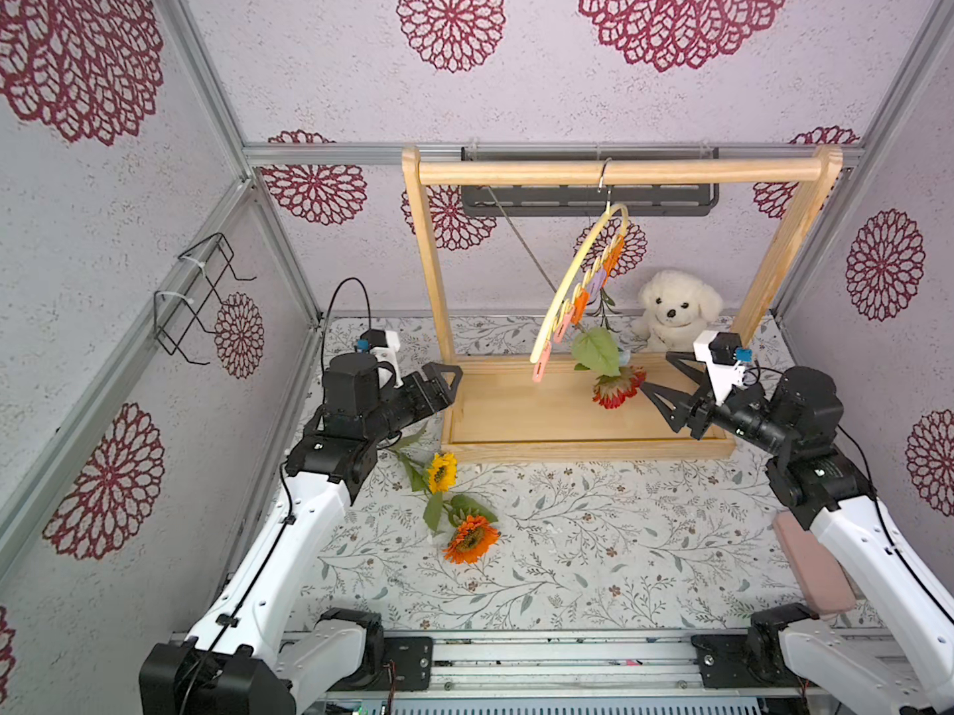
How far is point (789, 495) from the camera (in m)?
0.54
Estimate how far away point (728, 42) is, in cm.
81.7
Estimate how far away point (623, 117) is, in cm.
91.3
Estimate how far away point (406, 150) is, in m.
0.60
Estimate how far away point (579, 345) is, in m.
0.82
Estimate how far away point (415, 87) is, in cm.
86.9
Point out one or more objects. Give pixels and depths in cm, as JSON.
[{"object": "orange artificial flower", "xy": [475, 535], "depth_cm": 84.4}]
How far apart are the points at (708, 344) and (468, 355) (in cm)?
66.9
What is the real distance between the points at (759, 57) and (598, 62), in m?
0.27
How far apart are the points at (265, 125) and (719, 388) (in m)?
0.91
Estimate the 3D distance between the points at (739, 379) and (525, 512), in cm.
48.5
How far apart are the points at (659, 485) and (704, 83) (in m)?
0.73
